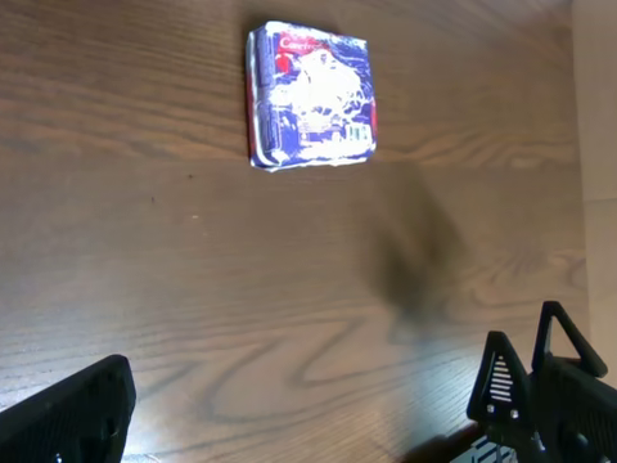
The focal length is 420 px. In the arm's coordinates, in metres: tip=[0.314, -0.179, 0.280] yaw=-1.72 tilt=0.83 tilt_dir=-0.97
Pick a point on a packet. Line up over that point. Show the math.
Packet: pixel (310, 93)
Going straight down, the gripper lands at: (96, 293)
Gap right in the image ~ 0.149 m
Gap up in the image ~ 0.174 m
Image right, in the arm's axes = (cos(yaw), sin(yaw)) = (cos(-1.72), sin(-1.72)) = (-0.149, -0.989)
Image up, in the arm's axes = (-sin(yaw), cos(yaw)) = (0.989, -0.149)
Move = gap right * image right + gap up * image up = 0.149 * (-0.149, -0.989) + 0.174 * (0.989, -0.149) = (0.150, -0.173) m
Goal = tip + move = (0.314, -0.179) + (0.150, -0.173) = (0.464, -0.352) m
Length of the move = sqrt(0.150**2 + (-0.173)**2) = 0.229 m
Lined up before moving (within 0.02 m)? 0.229 >= 0.02, so no
